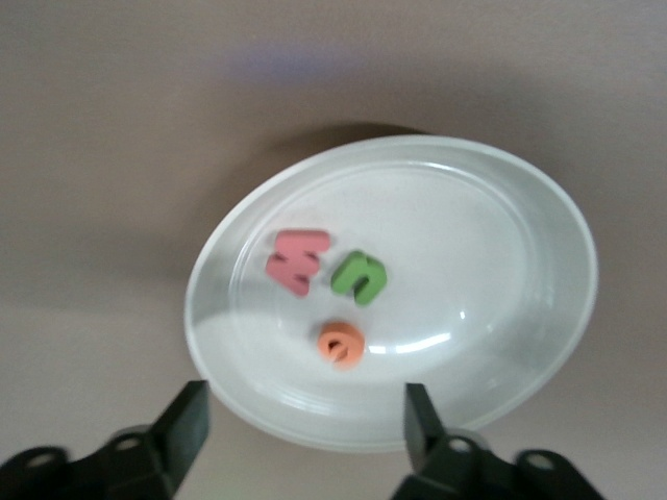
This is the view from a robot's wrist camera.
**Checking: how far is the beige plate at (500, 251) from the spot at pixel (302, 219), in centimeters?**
10.1 centimeters.

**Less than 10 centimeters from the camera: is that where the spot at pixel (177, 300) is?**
Nope.

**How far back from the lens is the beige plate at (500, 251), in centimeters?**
20.4 centimeters.

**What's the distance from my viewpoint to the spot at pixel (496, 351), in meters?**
0.238 meters.

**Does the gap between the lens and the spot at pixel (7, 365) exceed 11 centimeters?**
Yep.

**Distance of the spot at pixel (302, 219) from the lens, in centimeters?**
18.7 centimeters.

